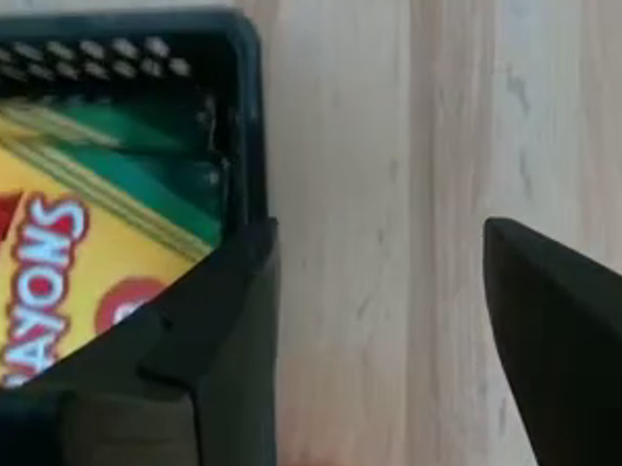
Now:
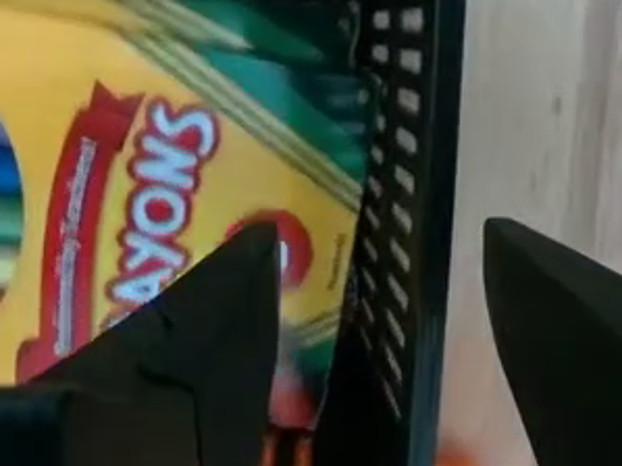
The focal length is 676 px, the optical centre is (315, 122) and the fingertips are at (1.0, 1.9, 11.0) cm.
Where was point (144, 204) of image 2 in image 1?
[27, 282]
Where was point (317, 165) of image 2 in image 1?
[176, 237]
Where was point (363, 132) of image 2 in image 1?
[215, 206]
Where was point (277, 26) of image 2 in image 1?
[143, 123]
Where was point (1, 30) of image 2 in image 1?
out of view
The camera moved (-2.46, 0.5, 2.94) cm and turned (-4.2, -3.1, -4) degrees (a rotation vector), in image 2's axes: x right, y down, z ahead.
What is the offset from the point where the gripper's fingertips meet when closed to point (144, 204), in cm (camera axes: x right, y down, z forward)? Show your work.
Same point in image 1: (27, 282)
Lens distortion: small
Corrected for the turn = (27, 282) rotated by (4.2, 3.1, 4) degrees = (64, 209)
Disparity in x = 64 - 144 = -80 px
Pixels from centre = 64 - 315 = -251 px
Depth = (focal length * move right - pixels from centre * move ahead) / disparity = (676 * (-2.46) - (-251) * 2.94) / (-80) = (-1662.96 - (-737.94)) / (-80) = -925.02 / (-80) = 11.6 cm
Right of the camera = (x - centre x) * depth / focal length = (144 - 315) * 11.6 / 676 = -2.9 cm
Down from the camera = (y - centre y) * depth / focal length = (204 - 122) * 11.6 / 676 = 1.4 cm
Offset = (right, down, depth) - fingertips = (-2.9, 1.4, 11.6) - (1.0, 1.9, 11.0) = (-3.9, -0.5, 0.6) cm
Would closing now pinch that exact spot? maybe
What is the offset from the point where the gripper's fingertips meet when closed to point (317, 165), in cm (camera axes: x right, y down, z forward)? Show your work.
Same point in image 1: (176, 237)
Lens distortion: small
Corrected for the turn = (176, 237) rotated by (4.2, 3.1, 4) degrees = (209, 177)
Disparity in x = 209 - 317 = -108 px
Pixels from centre = 209 - 315 = -106 px
Depth = (focal length * move right - pixels from centre * move ahead) / disparity = (676 * (-2.46) - (-106) * 2.94) / (-108) = (-1662.96 - (-311.64)) / (-108) = -1351.32 / (-108) = 12.5 cm
Right of the camera = (x - centre x) * depth / focal length = (317 - 315) * 12.5 / 676 = 0.0 cm
Down from the camera = (y - centre y) * depth / focal length = (165 - 122) * 12.5 / 676 = 0.8 cm
Offset = (right, down, depth) - fingertips = (0.0, 0.8, 12.5) - (1.0, 1.9, 11.0) = (-1.0, -1.1, 1.5) cm
Would closing now pinch that exact spot? no
